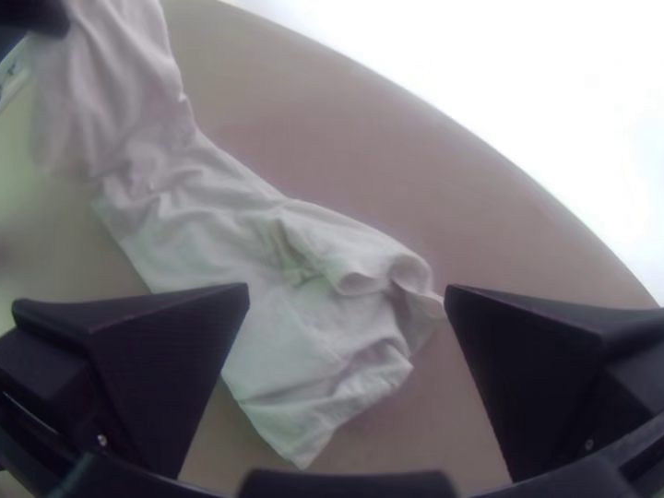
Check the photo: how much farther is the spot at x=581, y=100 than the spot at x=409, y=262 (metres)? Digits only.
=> 0.083
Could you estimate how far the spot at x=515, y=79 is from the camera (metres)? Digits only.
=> 0.368
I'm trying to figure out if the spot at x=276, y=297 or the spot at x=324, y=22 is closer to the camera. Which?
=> spot at x=276, y=297
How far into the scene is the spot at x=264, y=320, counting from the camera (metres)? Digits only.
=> 0.220
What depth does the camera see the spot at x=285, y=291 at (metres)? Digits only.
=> 0.223
